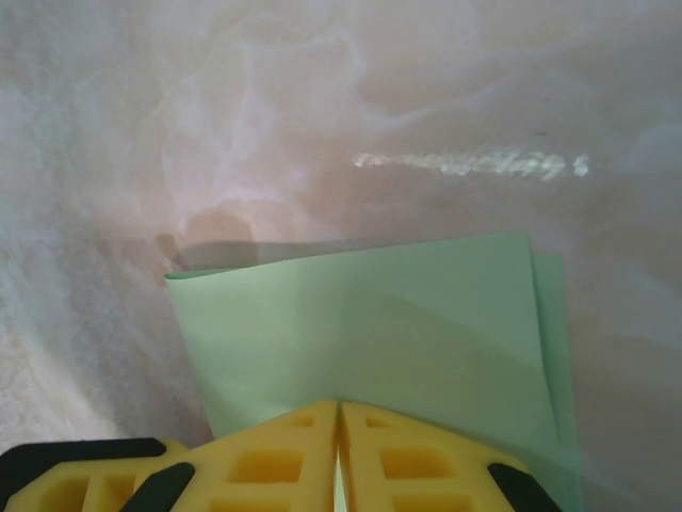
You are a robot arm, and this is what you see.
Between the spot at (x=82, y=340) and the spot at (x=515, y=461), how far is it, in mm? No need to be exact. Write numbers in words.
one hundred sixty-three millimetres
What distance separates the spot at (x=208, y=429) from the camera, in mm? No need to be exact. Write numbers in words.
one hundred twenty-six millimetres
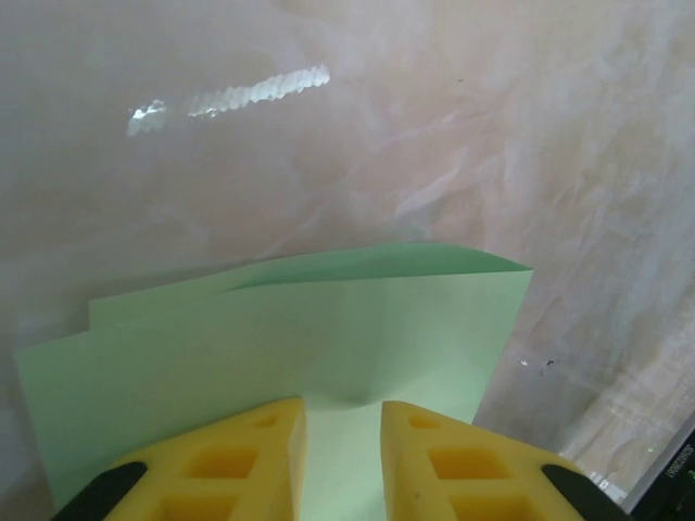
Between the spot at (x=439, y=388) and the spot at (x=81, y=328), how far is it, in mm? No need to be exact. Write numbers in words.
eighty-four millimetres
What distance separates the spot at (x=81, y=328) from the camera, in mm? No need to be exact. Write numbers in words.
sixty-four millimetres
